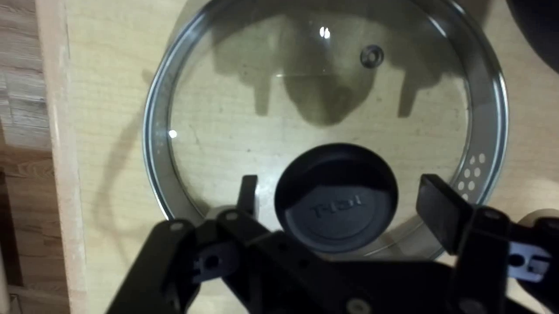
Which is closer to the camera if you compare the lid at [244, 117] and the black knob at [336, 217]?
That would be the black knob.
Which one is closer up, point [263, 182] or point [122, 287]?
Point [122, 287] is in front.
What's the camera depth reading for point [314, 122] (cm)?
Looks like 20.7 cm.
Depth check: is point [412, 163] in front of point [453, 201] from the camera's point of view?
Nope
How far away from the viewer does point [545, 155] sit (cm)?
It's about 21.7 cm away.
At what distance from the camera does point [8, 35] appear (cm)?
About 92.9 cm from the camera.
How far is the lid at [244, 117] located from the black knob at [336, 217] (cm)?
My estimate is 10.0 cm.
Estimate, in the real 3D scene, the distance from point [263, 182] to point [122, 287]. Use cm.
About 14.4 cm, straight-line.
